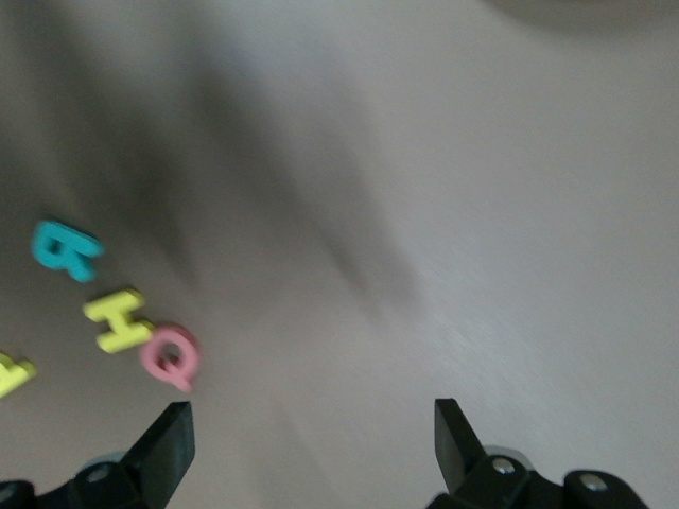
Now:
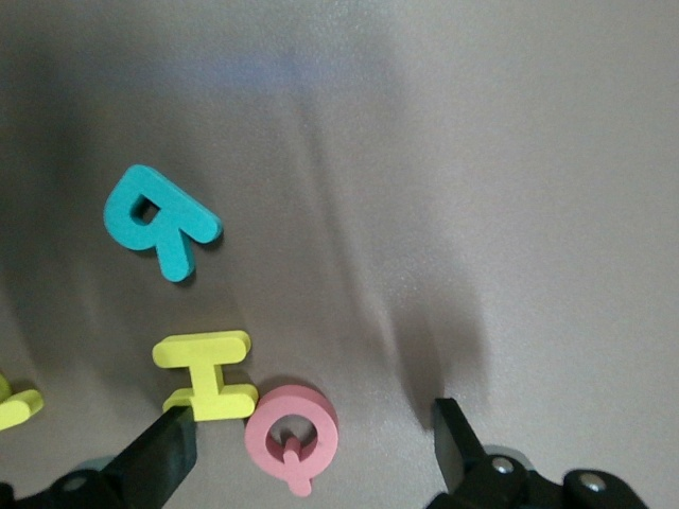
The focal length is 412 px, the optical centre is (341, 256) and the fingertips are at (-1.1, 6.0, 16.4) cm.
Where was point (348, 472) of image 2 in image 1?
[218, 377]
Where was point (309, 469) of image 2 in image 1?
[184, 374]
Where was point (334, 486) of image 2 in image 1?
[209, 385]
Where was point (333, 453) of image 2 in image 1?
[196, 364]
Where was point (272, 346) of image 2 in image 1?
[155, 300]
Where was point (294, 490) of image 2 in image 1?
[180, 388]
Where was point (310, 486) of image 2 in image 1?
[190, 385]
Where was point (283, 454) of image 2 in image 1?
[165, 365]
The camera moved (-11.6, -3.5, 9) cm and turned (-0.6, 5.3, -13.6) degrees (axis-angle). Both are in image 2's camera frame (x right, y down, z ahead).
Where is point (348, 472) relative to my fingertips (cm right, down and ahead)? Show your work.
In image 1: (218, 377)
Lens distortion: small
Corrected for the turn = (218, 377) rotated by (0.6, -5.3, 13.6) degrees = (150, 339)
Shift in x = 150 - 348 = -198 px
Pixels from centre = 150 - 341 = -191 px
Depth = (focal length × move right - pixels from centre × move ahead) / shift = (412 × (-11.6) - (-191) × 9) / (-198) = (-4779.2 - (-1719)) / (-198) = -3060.2 / (-198) = 15.5 cm
Right of the camera = (x - centre x) × depth / focal length = (348 - 341) × 15.5 / 412 = 0.3 cm
Down from the camera = (y - centre y) × depth / focal length = (472 - 256) × 15.5 / 412 = 8.1 cm
From the fingertips = (right, down, depth) - fingertips = (0.3, 8.1, 15.5) - (-1.1, 6.0, 16.4) = (1.4, 2.1, -0.9) cm
Would the fingertips close on that exact spot? no
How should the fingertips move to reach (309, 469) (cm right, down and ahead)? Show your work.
In image 1: (184, 374)
Lens distortion: small
Corrected for the turn = (184, 374) rotated by (0.6, -5.3, 13.6) degrees = (115, 328)
Shift in x = 115 - 309 = -194 px
Pixels from centre = 115 - 341 = -226 px
Depth = (focal length × move right - pixels from centre × move ahead) / shift = (412 × (-11.6) - (-226) × 9) / (-194) = (-4779.2 - (-2034)) / (-194) = -2745.2 / (-194) = 14.2 cm
Right of the camera = (x - centre x) × depth / focal length = (309 - 341) × 14.2 / 412 = -1.1 cm
Down from the camera = (y - centre y) × depth / focal length = (469 - 256) × 14.2 / 412 = 7.3 cm
From the fingertips = (right, down, depth) - fingertips = (-1.1, 7.3, 14.2) - (-1.1, 6.0, 16.4) = (0.0, 1.3, -2.2) cm
Would the fingertips close on that exact spot? maybe
